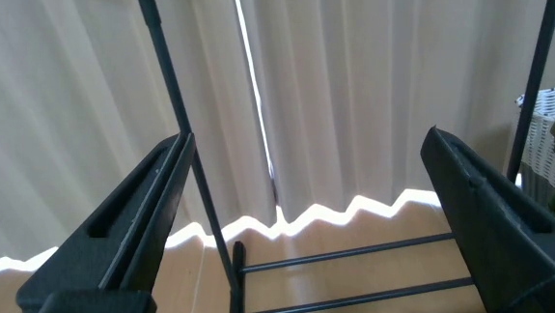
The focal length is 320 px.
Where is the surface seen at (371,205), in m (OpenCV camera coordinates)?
(0.329, 0.172, 1.113)

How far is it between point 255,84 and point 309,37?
0.625 feet

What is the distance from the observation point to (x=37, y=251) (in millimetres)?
1148

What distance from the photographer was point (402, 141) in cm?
98.2

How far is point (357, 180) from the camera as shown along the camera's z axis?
1.074 meters

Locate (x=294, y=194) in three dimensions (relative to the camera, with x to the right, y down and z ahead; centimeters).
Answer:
(5.7, 13.0, 108.0)

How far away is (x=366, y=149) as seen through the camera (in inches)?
39.43

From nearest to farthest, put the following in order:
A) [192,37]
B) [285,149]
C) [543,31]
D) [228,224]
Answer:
[543,31], [192,37], [285,149], [228,224]

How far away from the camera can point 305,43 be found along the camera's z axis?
0.825 metres

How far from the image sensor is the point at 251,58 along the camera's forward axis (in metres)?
0.830

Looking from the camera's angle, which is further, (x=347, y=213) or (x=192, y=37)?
(x=347, y=213)

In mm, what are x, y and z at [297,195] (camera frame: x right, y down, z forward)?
(67, 134, 1086)

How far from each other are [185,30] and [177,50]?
0.186 feet

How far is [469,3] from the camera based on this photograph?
781 mm

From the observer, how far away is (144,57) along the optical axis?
83.0cm

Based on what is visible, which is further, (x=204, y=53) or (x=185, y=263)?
(x=185, y=263)

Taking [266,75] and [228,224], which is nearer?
[266,75]

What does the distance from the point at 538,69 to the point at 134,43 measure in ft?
3.016

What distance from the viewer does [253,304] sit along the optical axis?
89.2 cm

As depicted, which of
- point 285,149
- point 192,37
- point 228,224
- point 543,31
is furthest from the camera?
point 228,224

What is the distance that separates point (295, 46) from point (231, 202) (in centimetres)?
57.5

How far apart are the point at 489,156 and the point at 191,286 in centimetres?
105.8

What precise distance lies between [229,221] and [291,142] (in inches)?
15.43
